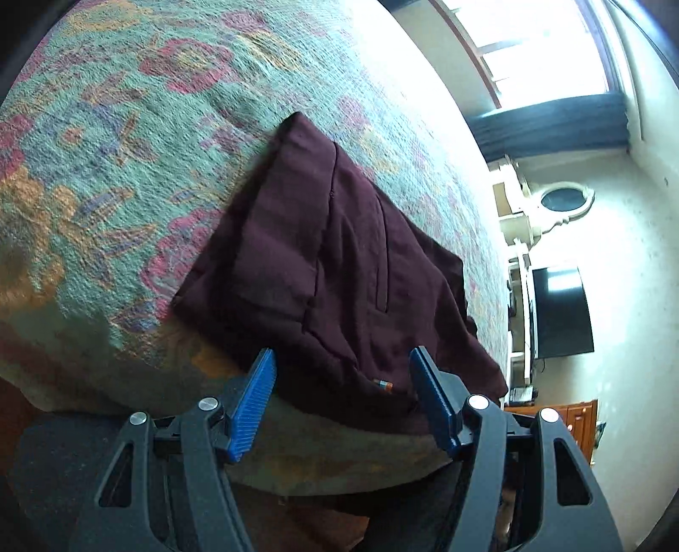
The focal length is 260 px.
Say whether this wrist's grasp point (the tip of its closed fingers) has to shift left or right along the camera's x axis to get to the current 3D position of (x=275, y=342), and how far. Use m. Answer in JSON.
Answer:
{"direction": "left", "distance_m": 0.031}

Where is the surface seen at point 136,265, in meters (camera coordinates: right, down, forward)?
(-0.089, -0.010, 0.088)

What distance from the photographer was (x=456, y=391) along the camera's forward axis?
3.28 inches

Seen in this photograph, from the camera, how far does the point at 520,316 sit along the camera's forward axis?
1702 millimetres

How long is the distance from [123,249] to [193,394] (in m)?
0.07

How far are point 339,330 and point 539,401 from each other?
2.06 metres

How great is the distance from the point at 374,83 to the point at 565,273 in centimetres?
226.3

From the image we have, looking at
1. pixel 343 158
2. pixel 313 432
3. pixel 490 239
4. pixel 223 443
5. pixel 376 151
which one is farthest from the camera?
pixel 490 239

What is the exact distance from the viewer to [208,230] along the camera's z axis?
0.383ft

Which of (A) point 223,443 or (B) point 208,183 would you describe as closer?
(A) point 223,443

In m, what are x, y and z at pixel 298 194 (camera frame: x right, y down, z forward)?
(-0.025, -0.053, 0.142)

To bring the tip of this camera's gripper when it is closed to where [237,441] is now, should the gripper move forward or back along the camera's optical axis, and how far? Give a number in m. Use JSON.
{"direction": "back", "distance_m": 0.067}

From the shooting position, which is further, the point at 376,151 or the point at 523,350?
the point at 523,350

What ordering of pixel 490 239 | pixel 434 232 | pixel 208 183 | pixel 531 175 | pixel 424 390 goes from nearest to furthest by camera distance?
pixel 424 390 < pixel 208 183 < pixel 434 232 < pixel 490 239 < pixel 531 175

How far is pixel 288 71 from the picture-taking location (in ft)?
0.57

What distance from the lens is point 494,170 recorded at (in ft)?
7.95

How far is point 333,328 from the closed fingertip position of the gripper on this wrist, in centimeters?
1.6

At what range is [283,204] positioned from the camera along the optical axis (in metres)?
0.14

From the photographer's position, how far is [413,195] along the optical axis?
311 mm

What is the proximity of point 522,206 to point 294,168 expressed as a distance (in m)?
2.59

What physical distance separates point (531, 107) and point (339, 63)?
3007mm

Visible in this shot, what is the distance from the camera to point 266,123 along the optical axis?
0.496 feet

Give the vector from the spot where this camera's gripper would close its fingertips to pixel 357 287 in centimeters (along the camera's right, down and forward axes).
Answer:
(0.9, -3.5, 2.2)

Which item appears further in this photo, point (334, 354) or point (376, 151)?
point (376, 151)

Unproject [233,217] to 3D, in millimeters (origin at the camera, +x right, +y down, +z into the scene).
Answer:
(-58, -37, 127)

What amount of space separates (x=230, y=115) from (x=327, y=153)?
0.240ft

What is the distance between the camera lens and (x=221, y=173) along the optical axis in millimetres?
125
